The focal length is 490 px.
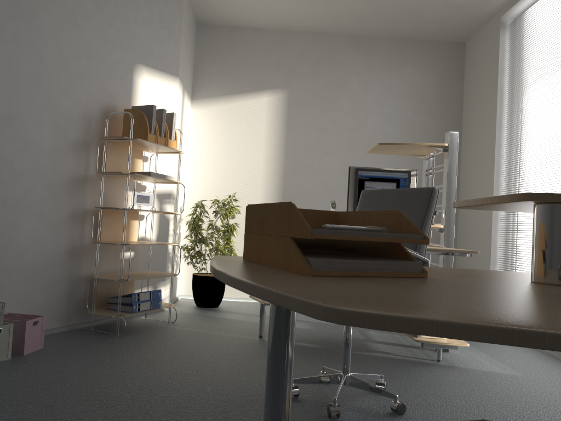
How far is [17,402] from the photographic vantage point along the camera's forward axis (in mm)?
2064

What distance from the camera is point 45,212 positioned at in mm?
3240

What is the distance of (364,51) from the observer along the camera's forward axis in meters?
5.38

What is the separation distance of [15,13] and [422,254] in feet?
9.17

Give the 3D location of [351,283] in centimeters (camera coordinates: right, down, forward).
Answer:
(10, 10, 67)

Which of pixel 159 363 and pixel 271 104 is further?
pixel 271 104

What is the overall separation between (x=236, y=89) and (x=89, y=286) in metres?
2.71

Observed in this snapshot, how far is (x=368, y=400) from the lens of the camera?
2.33m

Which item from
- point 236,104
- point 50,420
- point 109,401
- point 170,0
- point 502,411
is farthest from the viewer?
point 236,104

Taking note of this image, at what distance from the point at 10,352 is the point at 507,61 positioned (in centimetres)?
468

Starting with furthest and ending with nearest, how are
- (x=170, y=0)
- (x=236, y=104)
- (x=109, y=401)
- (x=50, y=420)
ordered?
(x=236, y=104), (x=170, y=0), (x=109, y=401), (x=50, y=420)

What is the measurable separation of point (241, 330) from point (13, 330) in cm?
157

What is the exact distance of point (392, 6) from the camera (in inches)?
184

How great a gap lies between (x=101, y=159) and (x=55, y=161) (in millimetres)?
421

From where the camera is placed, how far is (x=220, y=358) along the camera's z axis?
292 centimetres

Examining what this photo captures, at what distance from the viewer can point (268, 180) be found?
5293 millimetres

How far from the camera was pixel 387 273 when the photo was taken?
790 mm

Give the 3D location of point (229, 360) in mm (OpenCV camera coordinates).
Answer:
(-304, 892, 2883)

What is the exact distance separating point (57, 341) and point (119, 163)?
138 cm

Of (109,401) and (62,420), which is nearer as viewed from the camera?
(62,420)

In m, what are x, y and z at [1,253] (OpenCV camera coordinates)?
(-1.71, 0.26, 2.97)

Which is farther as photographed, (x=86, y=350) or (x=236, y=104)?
(x=236, y=104)

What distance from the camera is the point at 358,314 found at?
0.44 metres
